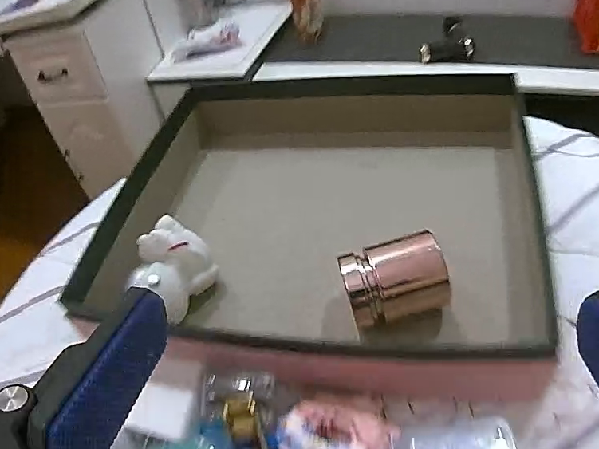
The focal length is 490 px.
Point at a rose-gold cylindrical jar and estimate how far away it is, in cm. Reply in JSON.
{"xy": [398, 279], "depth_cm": 25.7}
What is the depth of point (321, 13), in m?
1.268
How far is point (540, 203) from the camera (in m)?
0.267
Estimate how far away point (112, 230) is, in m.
0.299
